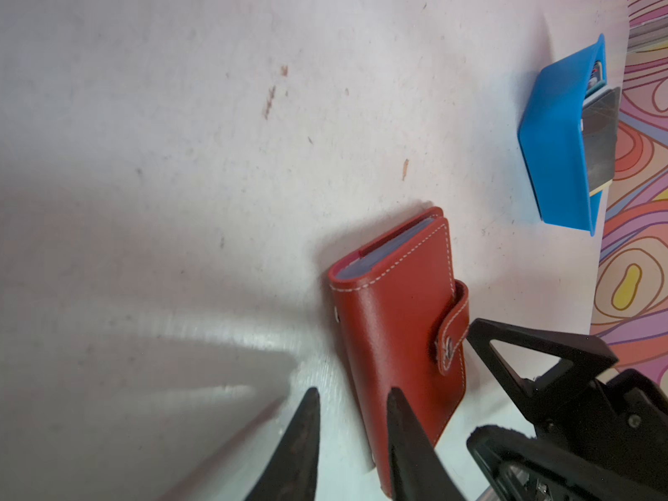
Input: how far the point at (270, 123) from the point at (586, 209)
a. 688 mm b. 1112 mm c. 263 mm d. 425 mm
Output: c. 263 mm
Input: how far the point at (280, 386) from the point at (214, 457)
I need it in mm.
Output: 25 mm
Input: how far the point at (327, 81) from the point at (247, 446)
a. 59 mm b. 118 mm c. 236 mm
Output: b. 118 mm
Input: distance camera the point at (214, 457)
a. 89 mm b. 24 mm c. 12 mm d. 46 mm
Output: a. 89 mm
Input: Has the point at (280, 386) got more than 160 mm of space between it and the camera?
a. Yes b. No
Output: b. No
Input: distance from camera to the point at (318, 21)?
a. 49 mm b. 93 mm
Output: b. 93 mm
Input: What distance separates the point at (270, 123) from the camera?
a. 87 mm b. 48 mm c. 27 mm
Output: a. 87 mm
